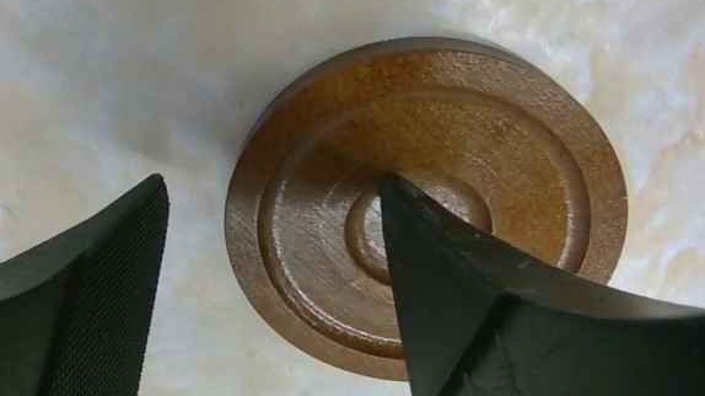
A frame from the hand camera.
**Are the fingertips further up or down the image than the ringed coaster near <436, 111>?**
down

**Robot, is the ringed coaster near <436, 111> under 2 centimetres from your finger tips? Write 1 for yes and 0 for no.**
0

